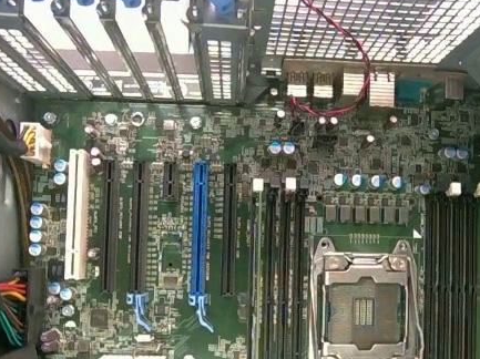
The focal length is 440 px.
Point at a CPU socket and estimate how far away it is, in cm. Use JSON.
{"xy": [364, 321], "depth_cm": 30.5}
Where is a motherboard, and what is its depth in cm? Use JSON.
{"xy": [234, 255], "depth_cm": 30.3}
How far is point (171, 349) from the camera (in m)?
0.30
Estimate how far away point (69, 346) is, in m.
0.30
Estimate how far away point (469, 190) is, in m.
0.30
